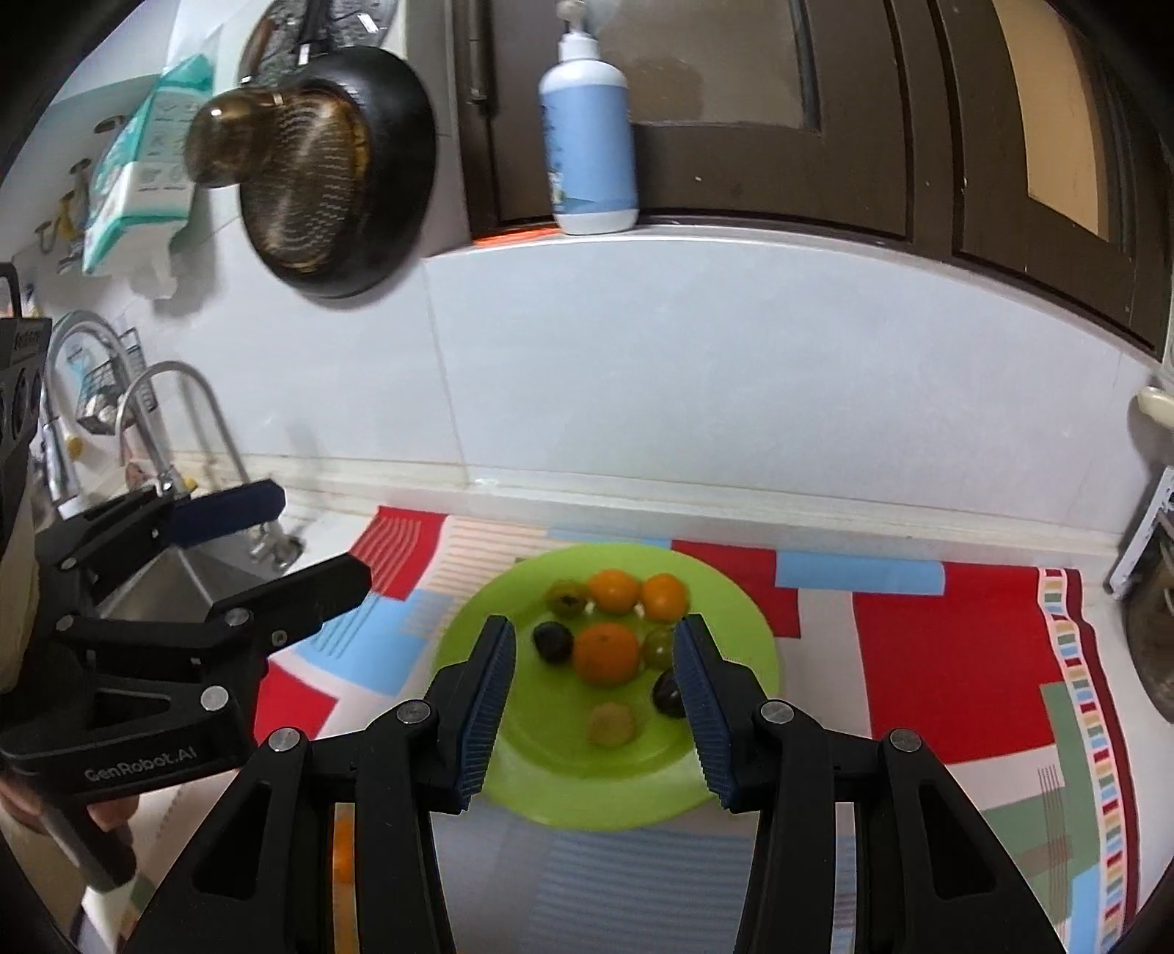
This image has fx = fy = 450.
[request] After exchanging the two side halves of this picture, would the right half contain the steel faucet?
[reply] yes
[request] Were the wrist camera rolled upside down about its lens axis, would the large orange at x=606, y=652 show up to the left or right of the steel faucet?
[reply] left
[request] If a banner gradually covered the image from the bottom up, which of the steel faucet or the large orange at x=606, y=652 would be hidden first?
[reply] the large orange
